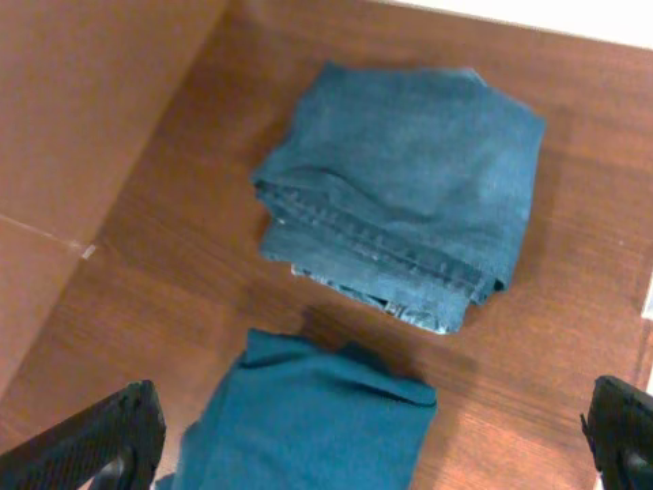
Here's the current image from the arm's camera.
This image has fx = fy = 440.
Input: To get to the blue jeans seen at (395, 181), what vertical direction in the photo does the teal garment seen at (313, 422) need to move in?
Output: Up
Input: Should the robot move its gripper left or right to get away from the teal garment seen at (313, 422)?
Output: Right
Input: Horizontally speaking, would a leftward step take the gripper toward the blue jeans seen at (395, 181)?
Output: No
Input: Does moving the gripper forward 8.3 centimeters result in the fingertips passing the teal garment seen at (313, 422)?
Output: No
